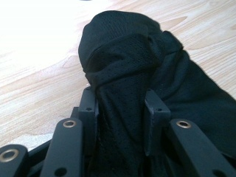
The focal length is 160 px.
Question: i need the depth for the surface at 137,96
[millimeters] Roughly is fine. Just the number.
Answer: 91

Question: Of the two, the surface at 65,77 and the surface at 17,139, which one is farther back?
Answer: surface at 65,77

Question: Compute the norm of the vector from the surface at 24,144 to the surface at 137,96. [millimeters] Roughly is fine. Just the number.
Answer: 97

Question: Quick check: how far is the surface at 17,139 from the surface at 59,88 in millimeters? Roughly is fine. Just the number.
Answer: 57

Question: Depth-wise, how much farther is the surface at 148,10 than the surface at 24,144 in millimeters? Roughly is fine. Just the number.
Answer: 134

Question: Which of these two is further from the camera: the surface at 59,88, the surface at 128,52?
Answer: surface at 59,88

